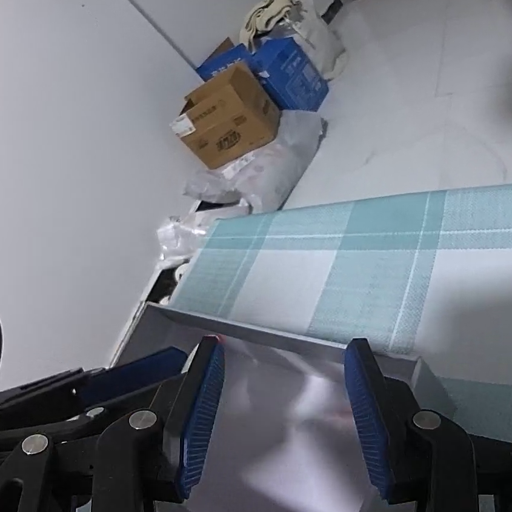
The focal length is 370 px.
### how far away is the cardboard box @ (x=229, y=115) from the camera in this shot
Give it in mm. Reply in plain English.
Along the camera's viewing axis, the cardboard box @ (x=229, y=115) is 1025 millimeters out.

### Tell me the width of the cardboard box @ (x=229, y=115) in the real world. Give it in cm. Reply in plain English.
The cardboard box @ (x=229, y=115) is approximately 29.1 centimeters in width.

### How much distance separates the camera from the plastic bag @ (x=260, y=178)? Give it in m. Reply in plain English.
The distance between the lens and the plastic bag @ (x=260, y=178) is 1.022 meters.

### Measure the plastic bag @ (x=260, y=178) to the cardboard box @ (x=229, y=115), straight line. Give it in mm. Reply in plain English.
From the plastic bag @ (x=260, y=178) to the cardboard box @ (x=229, y=115) it is 212 millimeters.

